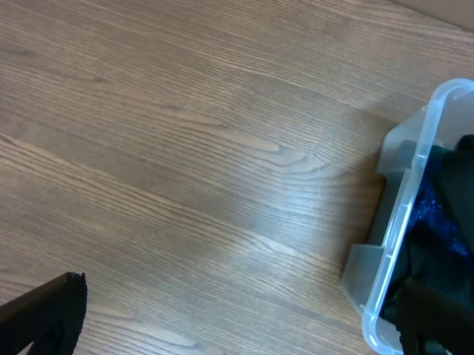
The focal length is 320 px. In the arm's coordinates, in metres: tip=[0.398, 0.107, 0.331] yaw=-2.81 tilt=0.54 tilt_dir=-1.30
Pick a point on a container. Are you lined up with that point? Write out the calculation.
Container: pixel (469, 108)
Where the gripper would land: (229, 224)
Offset right in the picture ≈ 0.253 m
Offset up in the picture ≈ 0.131 m
Picture right, in the arm's axes = (cos(yaw), sin(yaw)) = (cos(-2.81), sin(-2.81)) = (-0.946, -0.326)
Picture up, in the arm's axes = (-sin(yaw), cos(yaw)) = (0.326, -0.946)
Move = offset right * picture right + offset up * picture up = 0.253 * (-0.946, -0.326) + 0.131 * (0.326, -0.946) = (-0.197, -0.206) m
Target = tip + move = (0.398, 0.107) + (-0.197, -0.206) = (0.201, -0.099) m
Length of the move = sqrt((-0.197)^2 + (-0.206)^2) = 0.285 m
Lined up (within 0.02 m)? 0.285 >= 0.02, so no
